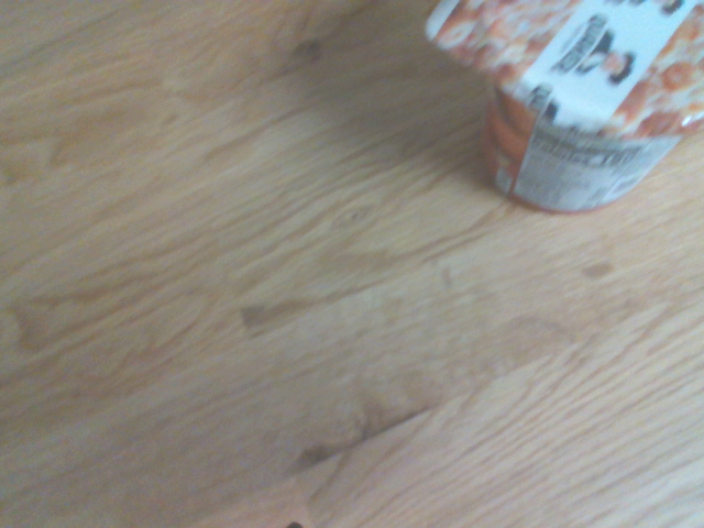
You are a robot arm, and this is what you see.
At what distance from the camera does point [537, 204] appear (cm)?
About 26.3 centimetres
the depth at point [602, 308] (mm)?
About 259 millimetres
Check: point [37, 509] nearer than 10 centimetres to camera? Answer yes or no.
No
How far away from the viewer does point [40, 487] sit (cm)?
About 24.6 centimetres
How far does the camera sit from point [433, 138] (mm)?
About 288 millimetres
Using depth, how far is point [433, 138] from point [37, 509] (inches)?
About 8.3 inches
